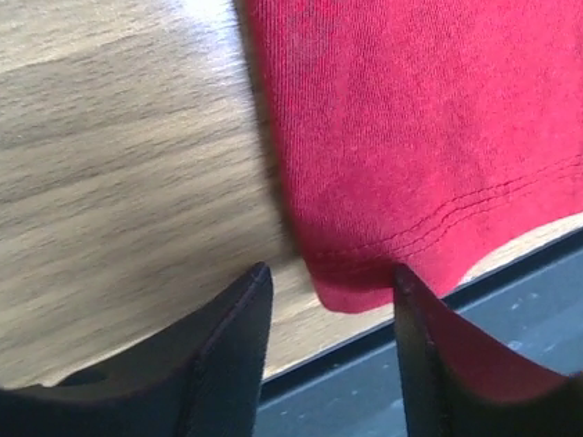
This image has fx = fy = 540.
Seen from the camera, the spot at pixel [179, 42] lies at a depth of 107 millimetres.
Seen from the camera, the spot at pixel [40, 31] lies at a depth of 97 millimetres.
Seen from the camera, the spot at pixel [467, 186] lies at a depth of 154 millimetres.
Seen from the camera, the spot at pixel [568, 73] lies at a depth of 144 millimetres.
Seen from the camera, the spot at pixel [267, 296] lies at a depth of 139 millimetres.
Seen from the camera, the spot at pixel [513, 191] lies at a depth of 162 millimetres.
